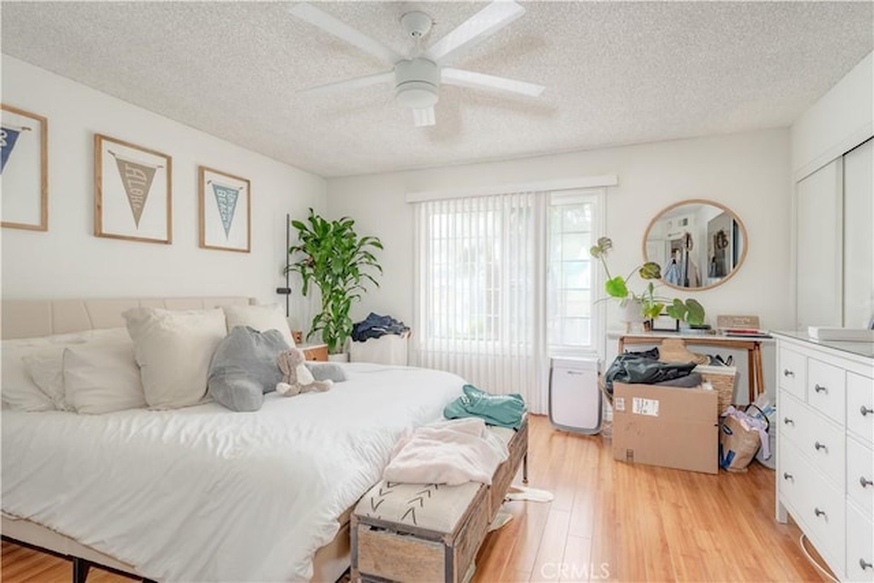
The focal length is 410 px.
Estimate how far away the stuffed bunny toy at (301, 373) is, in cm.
224.6
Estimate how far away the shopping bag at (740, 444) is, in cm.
267.4
